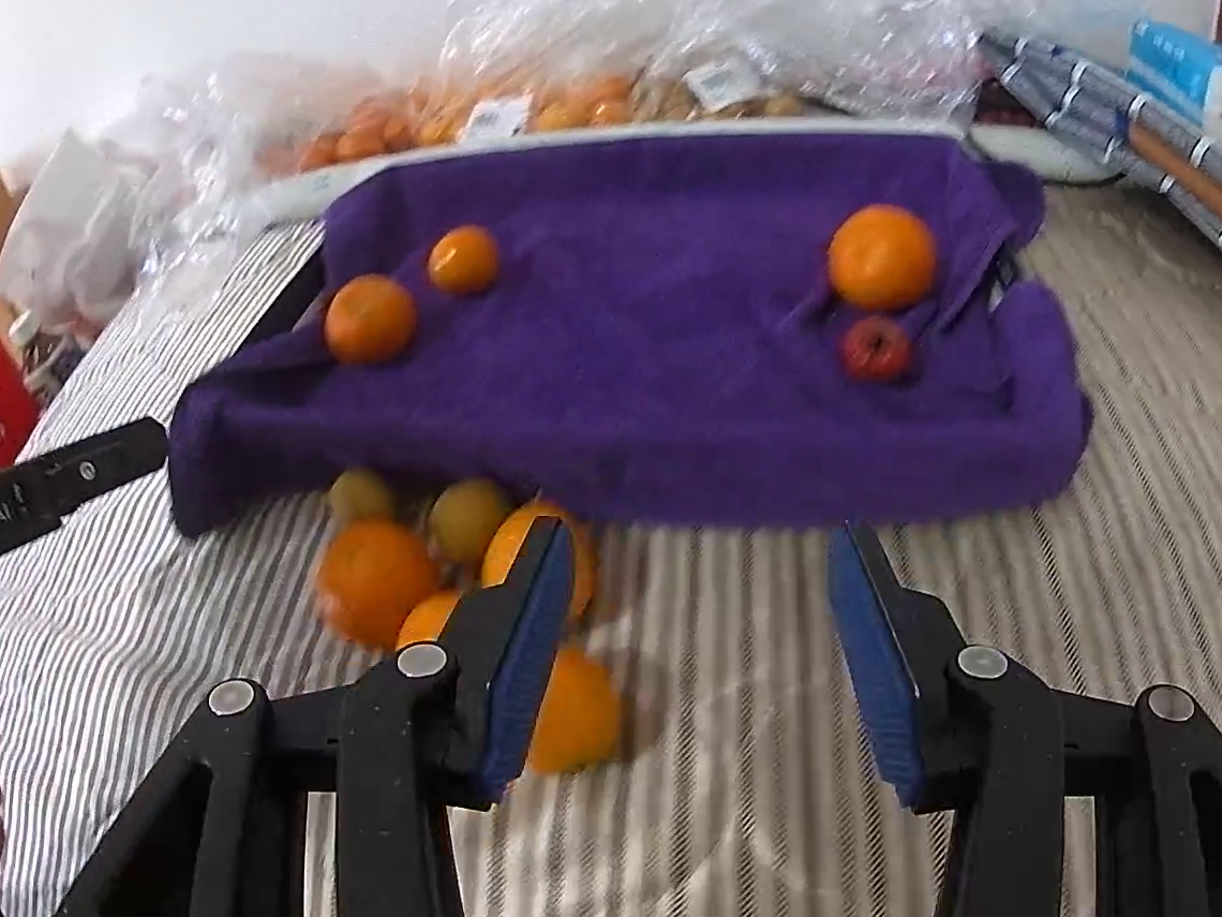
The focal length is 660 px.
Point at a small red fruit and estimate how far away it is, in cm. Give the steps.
Pixel: (875, 345)
Opposite edges: (840, 348), (911, 348)
Size in pixels = 911 − 840 = 71 px
True size ≈ 2.4 cm
Distance = focal length × true size / size in pixels = 660 × 2.4 / 71 = 22.3 cm
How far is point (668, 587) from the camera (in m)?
0.189
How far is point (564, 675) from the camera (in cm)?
14.6
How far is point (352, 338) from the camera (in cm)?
25.5
